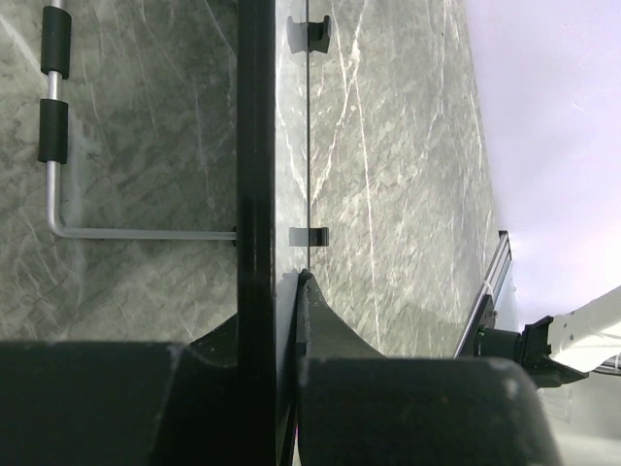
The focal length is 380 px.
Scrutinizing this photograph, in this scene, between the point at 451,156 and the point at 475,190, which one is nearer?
the point at 451,156

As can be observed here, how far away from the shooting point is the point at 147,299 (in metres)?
0.199

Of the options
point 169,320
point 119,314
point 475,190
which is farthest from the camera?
point 475,190

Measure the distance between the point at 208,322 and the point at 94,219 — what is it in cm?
8.8

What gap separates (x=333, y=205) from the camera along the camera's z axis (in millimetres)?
324

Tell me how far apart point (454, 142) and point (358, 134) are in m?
0.265

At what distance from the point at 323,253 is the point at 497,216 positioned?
1.882ft

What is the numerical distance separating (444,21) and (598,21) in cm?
23.2

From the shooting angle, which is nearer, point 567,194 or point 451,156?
point 451,156

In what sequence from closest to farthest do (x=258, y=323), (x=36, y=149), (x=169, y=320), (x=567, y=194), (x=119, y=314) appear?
1. (x=258, y=323)
2. (x=36, y=149)
3. (x=119, y=314)
4. (x=169, y=320)
5. (x=567, y=194)

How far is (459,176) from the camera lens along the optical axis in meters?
0.575

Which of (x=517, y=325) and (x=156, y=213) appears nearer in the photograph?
(x=156, y=213)

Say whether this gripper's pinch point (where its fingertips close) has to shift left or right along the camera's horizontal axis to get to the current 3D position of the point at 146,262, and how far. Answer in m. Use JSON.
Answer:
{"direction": "left", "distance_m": 0.079}

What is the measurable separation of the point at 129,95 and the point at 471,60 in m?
0.600

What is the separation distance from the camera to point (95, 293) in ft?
0.587

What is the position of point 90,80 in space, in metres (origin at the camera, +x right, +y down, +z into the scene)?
(-0.103, -0.073, 0.176)

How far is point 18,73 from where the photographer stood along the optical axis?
0.156 m

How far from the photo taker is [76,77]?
17.2 centimetres

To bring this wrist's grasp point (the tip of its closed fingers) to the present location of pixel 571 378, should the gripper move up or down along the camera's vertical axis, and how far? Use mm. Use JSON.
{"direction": "down", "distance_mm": 175}

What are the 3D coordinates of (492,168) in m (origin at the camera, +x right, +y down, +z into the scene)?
(0.350, -0.128, 0.721)

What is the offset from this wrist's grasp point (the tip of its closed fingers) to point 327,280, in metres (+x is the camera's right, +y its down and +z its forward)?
(0.021, 0.020, 0.170)

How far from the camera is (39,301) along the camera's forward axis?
6.36 inches

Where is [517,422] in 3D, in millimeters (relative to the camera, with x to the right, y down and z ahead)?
(17, 16, 31)

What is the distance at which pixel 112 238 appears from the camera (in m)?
0.184

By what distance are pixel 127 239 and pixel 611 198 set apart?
78.0cm

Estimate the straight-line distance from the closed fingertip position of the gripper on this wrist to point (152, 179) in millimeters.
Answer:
104

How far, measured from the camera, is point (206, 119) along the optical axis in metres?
0.226
